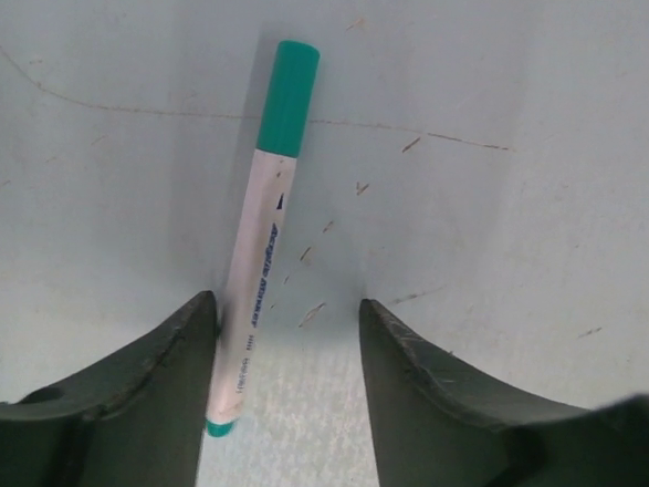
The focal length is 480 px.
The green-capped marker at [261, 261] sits 14.1 centimetres from the camera.
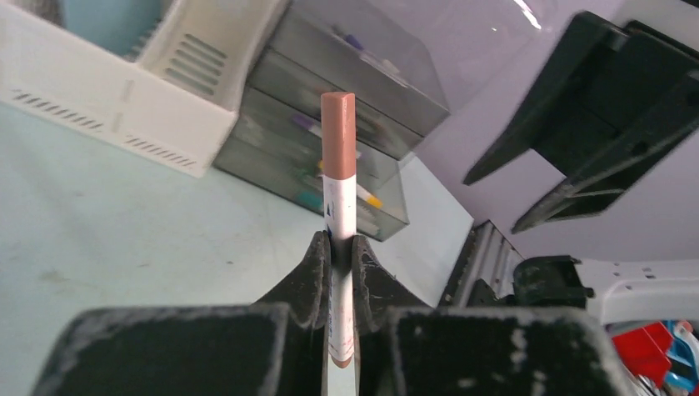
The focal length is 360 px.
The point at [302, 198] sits 41.6 centimetres from the camera.
